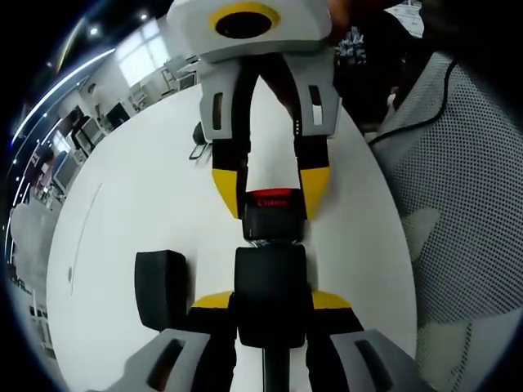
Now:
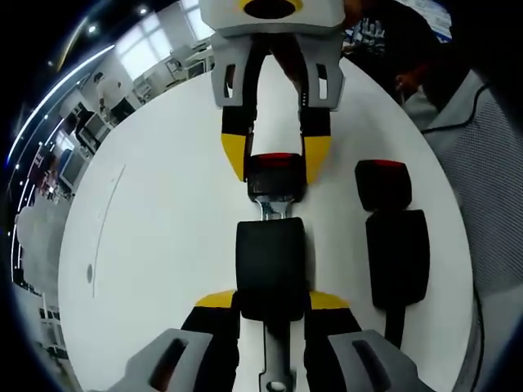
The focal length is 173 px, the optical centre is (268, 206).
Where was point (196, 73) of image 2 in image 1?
[187, 84]
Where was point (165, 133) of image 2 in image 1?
[129, 154]
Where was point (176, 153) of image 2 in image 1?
[130, 175]
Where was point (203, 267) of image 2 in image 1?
[130, 271]
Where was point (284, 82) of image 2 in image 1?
hidden
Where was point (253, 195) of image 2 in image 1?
moved
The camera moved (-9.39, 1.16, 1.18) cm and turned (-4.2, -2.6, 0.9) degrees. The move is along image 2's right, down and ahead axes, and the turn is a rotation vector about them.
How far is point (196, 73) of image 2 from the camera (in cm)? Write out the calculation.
Same point in image 1: (187, 84)
Lens distortion: too large to triangulate
Depth by eye: about 161.9 cm
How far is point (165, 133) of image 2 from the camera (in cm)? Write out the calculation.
Same point in image 1: (129, 154)
Lens distortion: too large to triangulate
Depth by eye: about 26.3 cm
